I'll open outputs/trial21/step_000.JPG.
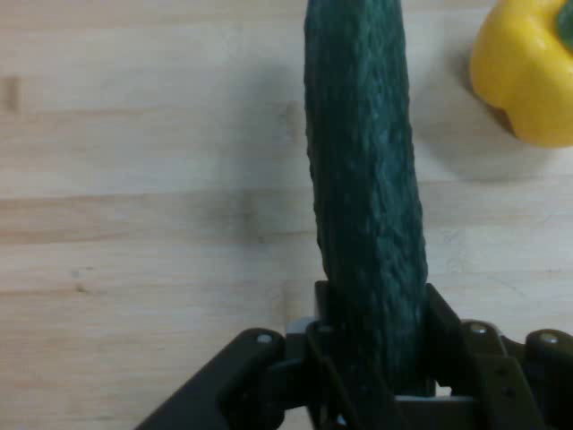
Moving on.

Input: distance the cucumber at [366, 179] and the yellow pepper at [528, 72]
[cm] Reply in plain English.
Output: It's about 13.7 centimetres.
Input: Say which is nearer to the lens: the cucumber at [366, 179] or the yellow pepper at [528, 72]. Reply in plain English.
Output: It looks like the cucumber is nearer.
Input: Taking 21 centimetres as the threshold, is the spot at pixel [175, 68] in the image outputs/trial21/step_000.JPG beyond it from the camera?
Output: Yes.
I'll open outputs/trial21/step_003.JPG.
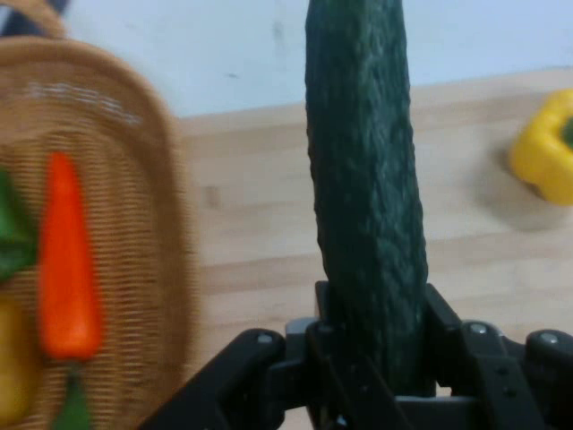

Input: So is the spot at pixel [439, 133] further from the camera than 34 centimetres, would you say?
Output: Yes.
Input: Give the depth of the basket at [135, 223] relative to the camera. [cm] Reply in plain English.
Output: 43.6 centimetres, roughly.
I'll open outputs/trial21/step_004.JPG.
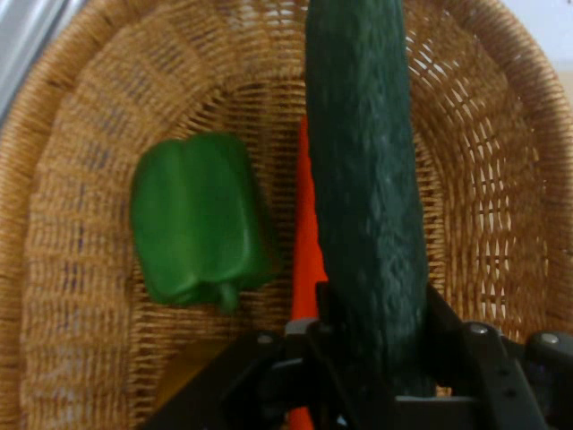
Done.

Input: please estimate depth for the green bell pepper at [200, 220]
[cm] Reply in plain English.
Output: 26.6 centimetres.
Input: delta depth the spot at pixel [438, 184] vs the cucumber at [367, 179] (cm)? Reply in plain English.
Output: It's 15.3 centimetres deeper.
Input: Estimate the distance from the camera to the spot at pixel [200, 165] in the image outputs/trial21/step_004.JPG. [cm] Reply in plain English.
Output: 27.3 centimetres.
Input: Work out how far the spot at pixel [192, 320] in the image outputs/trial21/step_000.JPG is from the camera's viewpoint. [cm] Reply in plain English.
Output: Depth: 27.3 centimetres.
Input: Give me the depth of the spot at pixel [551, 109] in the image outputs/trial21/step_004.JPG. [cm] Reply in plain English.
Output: Looks like 23.3 centimetres.
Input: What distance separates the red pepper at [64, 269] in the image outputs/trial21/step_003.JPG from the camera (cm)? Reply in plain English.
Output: About 40.2 centimetres from the camera.
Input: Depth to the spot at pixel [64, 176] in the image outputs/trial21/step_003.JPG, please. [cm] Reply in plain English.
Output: Roughly 43.8 centimetres.
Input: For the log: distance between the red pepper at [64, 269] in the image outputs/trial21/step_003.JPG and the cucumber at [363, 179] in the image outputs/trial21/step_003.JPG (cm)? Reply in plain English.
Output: My estimate is 32.2 centimetres.
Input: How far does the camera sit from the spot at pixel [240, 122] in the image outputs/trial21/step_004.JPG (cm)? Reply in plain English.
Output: Depth: 31.0 centimetres.
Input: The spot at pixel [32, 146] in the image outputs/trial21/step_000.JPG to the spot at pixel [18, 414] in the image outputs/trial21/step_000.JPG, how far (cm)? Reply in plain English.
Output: Straight line: 13.5 centimetres.
